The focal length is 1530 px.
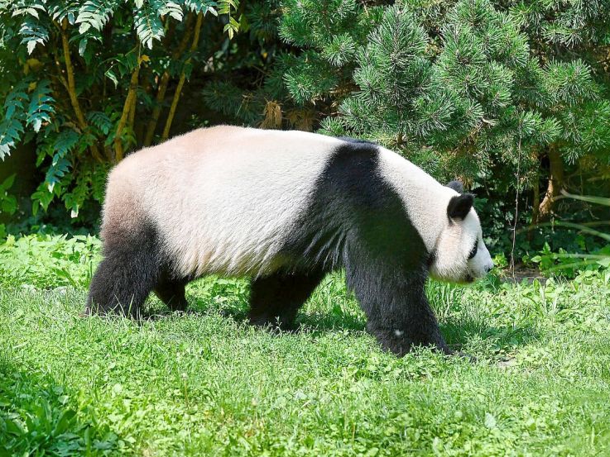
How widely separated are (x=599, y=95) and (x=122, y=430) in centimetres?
806

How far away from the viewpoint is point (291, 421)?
7.45m

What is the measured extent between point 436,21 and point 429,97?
1607 millimetres

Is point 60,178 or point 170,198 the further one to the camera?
point 60,178

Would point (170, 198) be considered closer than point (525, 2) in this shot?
Yes

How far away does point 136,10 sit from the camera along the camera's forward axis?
14.5 meters

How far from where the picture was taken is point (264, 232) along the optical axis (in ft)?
34.6

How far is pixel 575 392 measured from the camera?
834 centimetres

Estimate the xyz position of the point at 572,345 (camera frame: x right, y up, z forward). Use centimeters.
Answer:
(184, -81, 1055)

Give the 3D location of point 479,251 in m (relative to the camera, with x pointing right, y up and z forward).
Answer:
(1.21, -0.16, 10.67)

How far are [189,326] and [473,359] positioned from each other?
6.68 feet

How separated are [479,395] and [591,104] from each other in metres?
6.09

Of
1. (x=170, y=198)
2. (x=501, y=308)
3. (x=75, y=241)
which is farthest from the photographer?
(x=75, y=241)

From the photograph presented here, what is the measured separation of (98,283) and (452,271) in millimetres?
2524

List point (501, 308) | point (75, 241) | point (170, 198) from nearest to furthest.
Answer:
1. point (170, 198)
2. point (501, 308)
3. point (75, 241)

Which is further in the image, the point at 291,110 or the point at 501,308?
the point at 291,110

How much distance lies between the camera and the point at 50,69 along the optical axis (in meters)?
17.2

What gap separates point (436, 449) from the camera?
701 centimetres

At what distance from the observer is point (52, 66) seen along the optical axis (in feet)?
56.6

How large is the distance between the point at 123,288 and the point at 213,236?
74 centimetres

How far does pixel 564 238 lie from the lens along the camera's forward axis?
719 inches

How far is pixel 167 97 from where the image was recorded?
19749 mm

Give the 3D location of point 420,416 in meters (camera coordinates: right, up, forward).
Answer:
(0.57, -0.93, 7.54)
